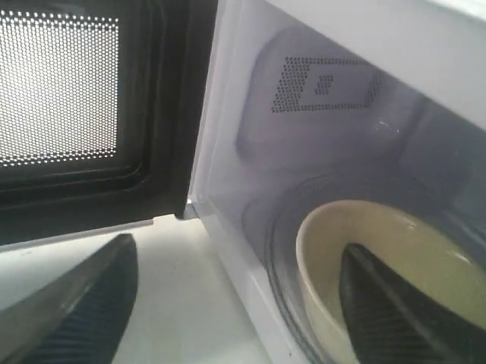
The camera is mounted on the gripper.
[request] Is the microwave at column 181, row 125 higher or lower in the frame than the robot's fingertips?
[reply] The microwave at column 181, row 125 is higher in the frame.
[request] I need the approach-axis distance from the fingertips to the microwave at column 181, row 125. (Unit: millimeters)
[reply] About 177 millimeters.
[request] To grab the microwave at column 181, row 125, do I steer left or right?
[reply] I'd say left.
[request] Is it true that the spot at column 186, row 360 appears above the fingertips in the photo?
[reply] No.
